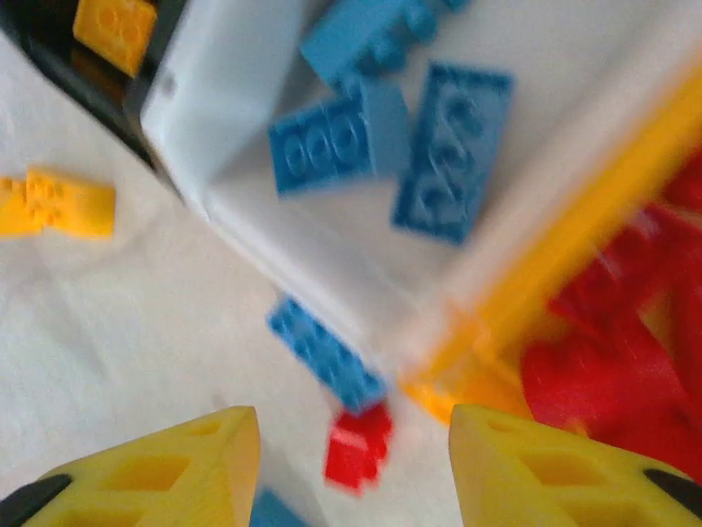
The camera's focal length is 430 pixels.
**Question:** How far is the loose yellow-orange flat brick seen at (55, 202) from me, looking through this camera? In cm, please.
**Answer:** Roughly 25.1 cm.

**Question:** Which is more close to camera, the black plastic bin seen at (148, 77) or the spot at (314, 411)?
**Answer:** The closer one is the black plastic bin seen at (148, 77).

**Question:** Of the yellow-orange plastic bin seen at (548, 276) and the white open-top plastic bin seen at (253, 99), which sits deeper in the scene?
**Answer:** The white open-top plastic bin is more distant.

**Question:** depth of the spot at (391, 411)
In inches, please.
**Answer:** The spot at (391, 411) sits about 8.6 in away.

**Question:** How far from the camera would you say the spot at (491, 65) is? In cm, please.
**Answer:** It's roughly 16.9 cm from the lens.

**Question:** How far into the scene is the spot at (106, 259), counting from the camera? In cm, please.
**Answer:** 27.4 cm from the camera.

